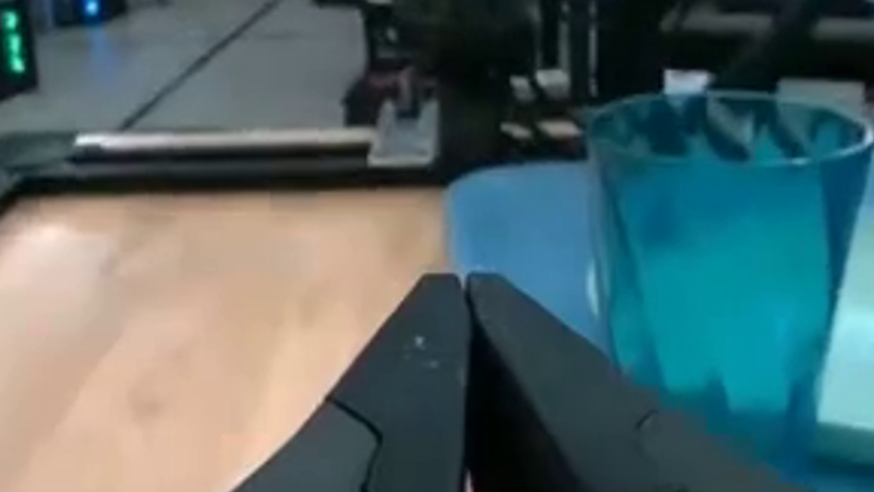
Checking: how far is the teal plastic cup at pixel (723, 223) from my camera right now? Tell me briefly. Around 11.6 in.
